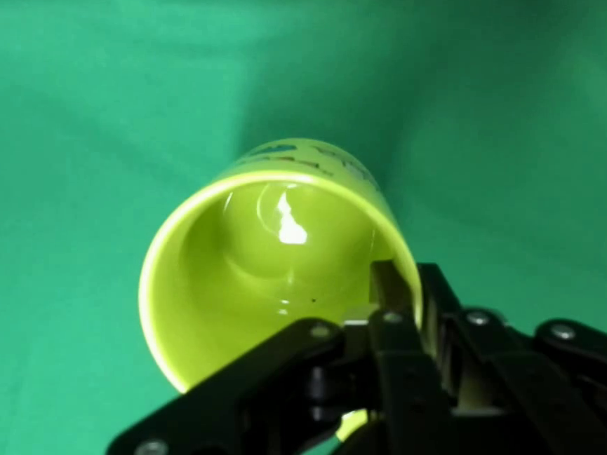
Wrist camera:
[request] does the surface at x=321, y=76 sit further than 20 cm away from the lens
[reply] yes
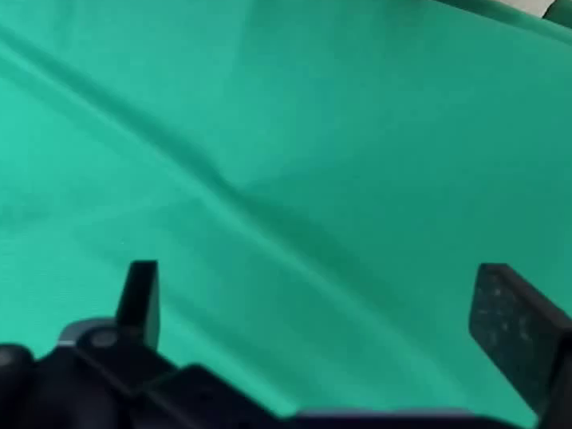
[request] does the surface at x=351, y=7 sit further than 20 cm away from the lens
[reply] yes
